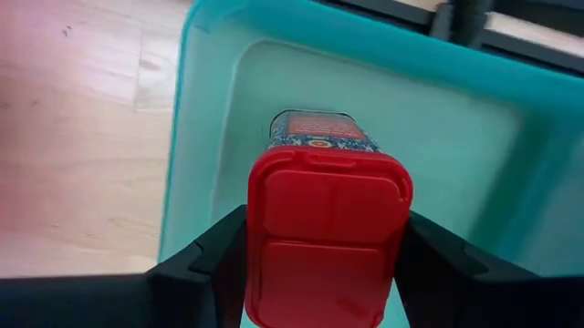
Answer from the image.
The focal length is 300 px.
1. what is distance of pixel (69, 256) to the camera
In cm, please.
19.1 cm
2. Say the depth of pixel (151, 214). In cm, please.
18.4 cm
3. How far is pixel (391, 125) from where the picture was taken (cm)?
17.3 cm
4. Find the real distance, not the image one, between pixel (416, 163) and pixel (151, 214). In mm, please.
167 mm
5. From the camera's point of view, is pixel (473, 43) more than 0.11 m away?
yes
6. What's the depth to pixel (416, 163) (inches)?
7.1 in
